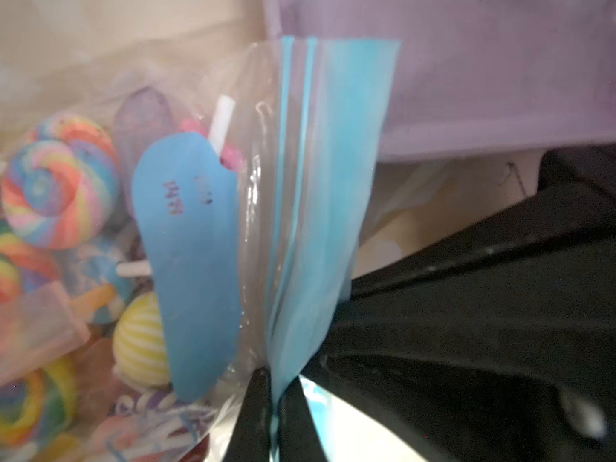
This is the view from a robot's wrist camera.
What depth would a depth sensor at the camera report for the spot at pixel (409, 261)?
approx. 7.9 centimetres
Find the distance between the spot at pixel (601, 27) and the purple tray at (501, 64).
approx. 3.6 centimetres
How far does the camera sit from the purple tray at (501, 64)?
approx. 9.3 centimetres
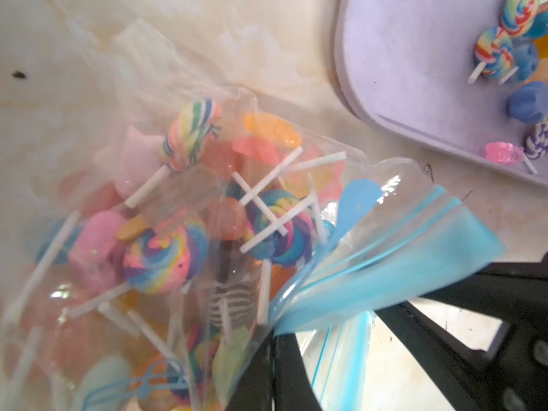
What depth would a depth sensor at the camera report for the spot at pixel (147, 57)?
approx. 8.0 centimetres
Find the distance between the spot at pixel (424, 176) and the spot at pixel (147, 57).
approx. 14.8 centimetres
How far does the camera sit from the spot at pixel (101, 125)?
approx. 7.7 centimetres
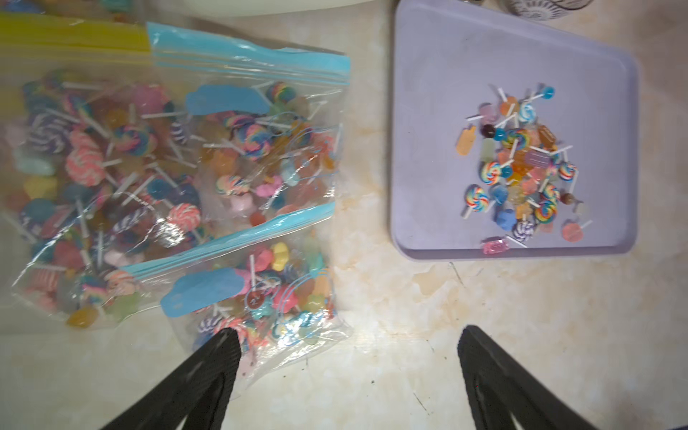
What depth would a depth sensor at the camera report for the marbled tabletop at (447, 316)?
approx. 27.3 centimetres
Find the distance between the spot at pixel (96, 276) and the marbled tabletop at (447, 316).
approx. 31.7 centimetres
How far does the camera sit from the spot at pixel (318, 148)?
approx. 23.0 centimetres
